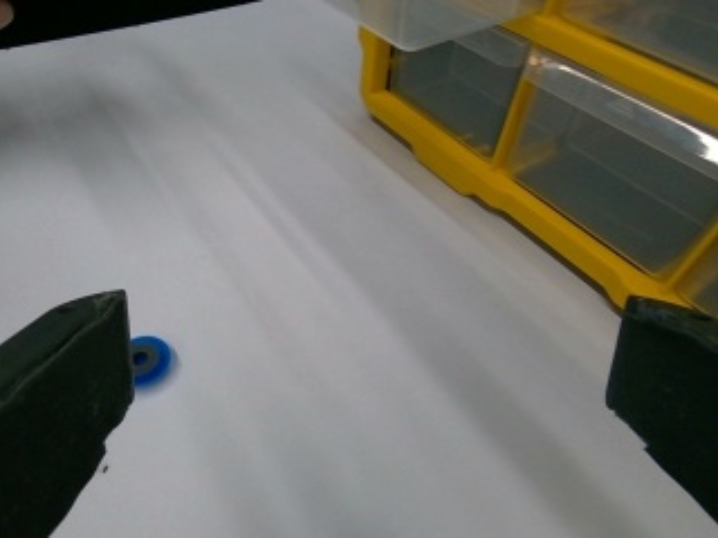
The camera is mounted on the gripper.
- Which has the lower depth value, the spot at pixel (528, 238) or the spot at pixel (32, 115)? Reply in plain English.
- That's the spot at pixel (528, 238).
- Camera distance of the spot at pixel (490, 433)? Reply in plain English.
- Somewhere near 226 millimeters.
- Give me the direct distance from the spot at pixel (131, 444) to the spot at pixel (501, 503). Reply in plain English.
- Estimated: 159 millimeters.
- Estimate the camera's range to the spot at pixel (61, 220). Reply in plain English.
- Depth: 294 millimeters.
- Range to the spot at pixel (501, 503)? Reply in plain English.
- 206 millimeters or so.
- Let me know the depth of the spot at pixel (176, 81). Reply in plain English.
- Somewhere near 425 millimeters.
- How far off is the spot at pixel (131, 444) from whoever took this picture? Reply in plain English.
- It's about 205 millimeters away.
